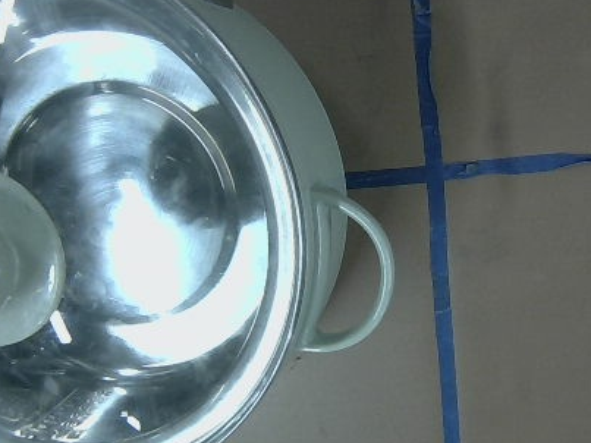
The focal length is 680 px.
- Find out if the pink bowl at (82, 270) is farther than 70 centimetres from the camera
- I can't tell, because I don't see any pink bowl.
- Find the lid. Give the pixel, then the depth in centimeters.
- (142, 204), 36.0 centimetres
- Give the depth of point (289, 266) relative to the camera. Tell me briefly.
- Looks like 28.0 centimetres.
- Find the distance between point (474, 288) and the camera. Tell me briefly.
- 39.3 centimetres, roughly.
